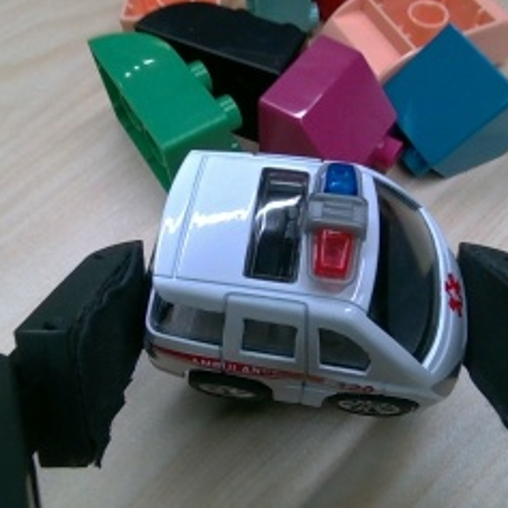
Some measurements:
With the gripper opened to 10 centimeters, will the small white toy car fit between the fingers?
Yes.
Compute the depth of the small white toy car in camera coordinates. Answer in cm. Just the number.
7.1
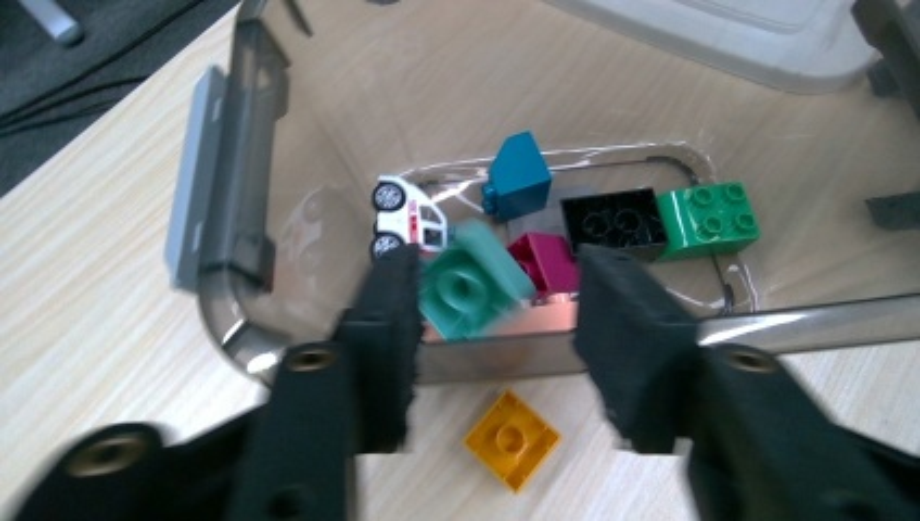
With the gripper opened to 2.5 centimeters, will the green brick at <708, 211> fit between the fingers?
No.
Compute the depth of the teal brick at <478, 283> in camera coordinates. Answer in cm. Just the number.
16.9
